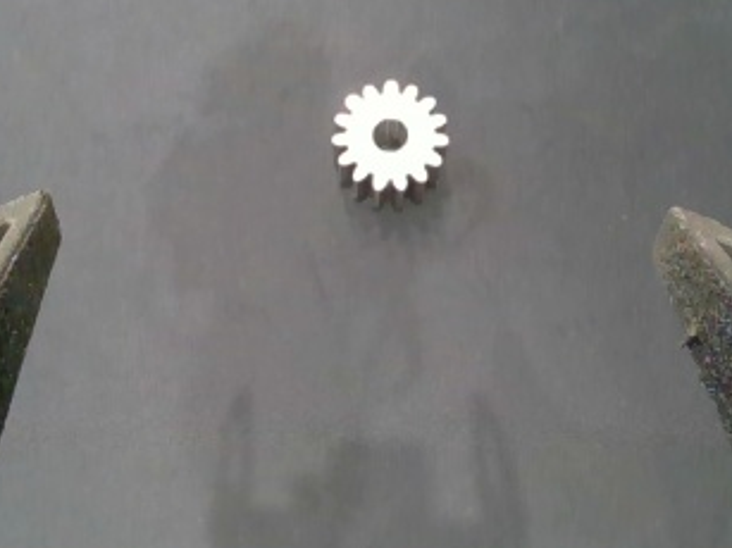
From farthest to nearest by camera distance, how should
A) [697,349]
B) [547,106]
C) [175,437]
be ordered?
[547,106], [175,437], [697,349]

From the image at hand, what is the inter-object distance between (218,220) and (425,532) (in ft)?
0.56

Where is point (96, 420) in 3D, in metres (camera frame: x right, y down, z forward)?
(-0.125, 0.068, 0.349)

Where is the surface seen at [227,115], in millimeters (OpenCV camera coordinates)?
(-68, -78, 374)

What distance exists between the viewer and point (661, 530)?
34.7 centimetres

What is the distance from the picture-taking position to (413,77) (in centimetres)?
37.9

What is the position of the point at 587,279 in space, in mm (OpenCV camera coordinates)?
(100, 2, 364)

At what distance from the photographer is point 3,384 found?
97 mm

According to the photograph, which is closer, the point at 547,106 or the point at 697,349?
the point at 697,349

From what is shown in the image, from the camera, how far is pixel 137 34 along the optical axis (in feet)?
1.25

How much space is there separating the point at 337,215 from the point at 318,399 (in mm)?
86

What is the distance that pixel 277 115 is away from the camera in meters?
0.38

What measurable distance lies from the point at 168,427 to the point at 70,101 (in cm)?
16.9

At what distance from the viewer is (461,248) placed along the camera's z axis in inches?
14.40

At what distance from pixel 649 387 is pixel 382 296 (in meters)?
0.12

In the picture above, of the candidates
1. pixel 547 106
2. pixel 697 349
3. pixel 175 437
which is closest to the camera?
pixel 697 349

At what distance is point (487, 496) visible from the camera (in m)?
0.35

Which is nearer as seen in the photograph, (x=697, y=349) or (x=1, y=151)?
(x=697, y=349)

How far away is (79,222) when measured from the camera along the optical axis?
0.36m

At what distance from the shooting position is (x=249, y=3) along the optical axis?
0.39 metres

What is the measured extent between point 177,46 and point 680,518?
0.32m

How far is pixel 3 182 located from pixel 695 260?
339 mm
